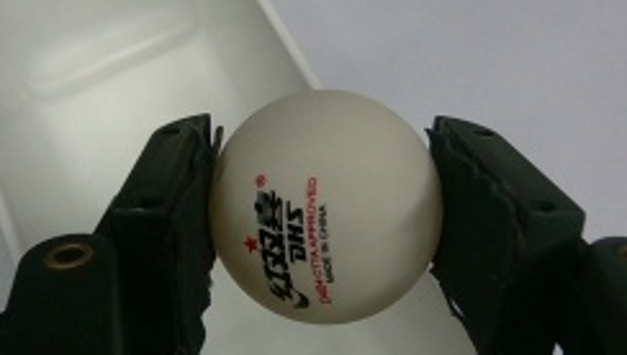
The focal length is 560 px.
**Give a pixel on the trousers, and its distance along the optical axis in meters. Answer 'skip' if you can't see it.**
skip

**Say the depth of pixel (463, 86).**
about 0.274 m

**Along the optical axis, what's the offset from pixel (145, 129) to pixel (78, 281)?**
about -0.189 m

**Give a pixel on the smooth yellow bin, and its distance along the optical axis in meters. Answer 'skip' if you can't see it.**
skip

